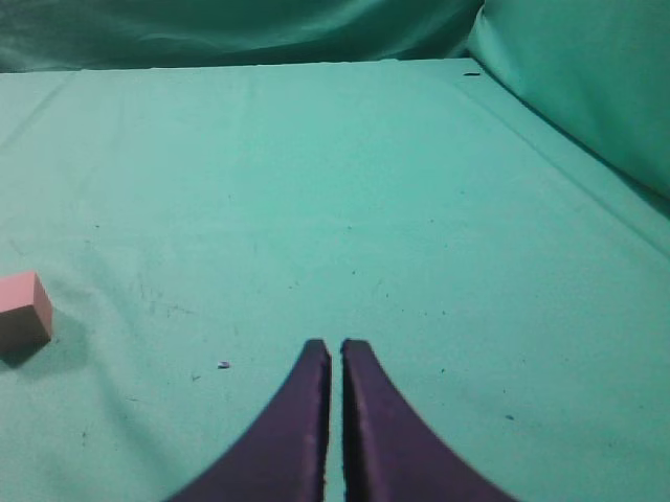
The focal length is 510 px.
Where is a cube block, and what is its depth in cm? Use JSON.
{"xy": [23, 310], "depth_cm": 28.6}
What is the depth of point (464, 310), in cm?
31.3
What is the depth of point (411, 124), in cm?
51.3
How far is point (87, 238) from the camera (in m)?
0.381
